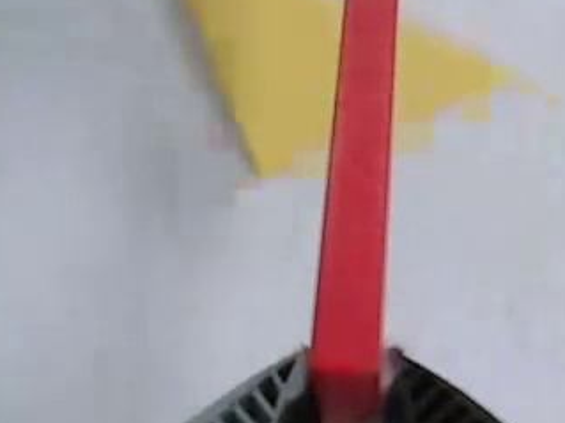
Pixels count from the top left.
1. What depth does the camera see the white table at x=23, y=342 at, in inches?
Estimated at 9in.
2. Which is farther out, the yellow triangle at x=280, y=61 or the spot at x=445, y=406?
The yellow triangle at x=280, y=61 is farther.
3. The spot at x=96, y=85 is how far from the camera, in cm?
That's 20cm.
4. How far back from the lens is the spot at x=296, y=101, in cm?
The depth is 19cm.
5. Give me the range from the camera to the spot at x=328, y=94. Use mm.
The depth is 190mm.
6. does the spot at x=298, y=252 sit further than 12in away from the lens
No.
